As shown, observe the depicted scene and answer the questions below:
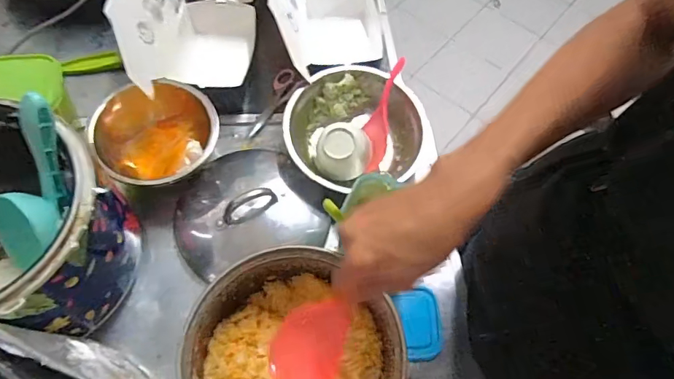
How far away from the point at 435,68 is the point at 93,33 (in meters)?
1.42

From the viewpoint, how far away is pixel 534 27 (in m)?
2.12

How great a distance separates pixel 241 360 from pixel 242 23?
1.854 feet

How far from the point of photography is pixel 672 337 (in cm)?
37.9

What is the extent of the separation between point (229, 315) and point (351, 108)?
1.221 ft

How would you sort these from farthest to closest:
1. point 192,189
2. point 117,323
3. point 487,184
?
1. point 192,189
2. point 117,323
3. point 487,184

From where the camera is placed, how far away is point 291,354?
0.40 m

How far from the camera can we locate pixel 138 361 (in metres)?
0.57

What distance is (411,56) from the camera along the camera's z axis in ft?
7.81

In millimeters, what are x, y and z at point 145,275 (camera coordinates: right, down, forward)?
(-267, 119, 638)

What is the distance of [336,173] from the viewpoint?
707 millimetres

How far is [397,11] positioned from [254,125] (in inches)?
70.52

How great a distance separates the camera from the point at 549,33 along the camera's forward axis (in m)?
2.10

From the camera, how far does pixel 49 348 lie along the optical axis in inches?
16.16

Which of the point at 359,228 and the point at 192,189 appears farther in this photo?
the point at 192,189

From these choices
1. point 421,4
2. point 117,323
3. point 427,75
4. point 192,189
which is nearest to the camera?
point 117,323

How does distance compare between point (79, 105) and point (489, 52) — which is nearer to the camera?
point (79, 105)

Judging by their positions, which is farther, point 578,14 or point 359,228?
point 578,14

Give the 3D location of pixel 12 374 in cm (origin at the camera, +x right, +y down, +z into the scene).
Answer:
(-24.9, 14.3, 35.2)

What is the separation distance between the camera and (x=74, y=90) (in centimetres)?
74.4

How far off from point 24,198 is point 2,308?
5.41 inches

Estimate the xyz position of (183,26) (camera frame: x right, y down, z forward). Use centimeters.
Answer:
(-26.4, -28.0, 78.6)

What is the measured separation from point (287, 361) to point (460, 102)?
5.363 ft
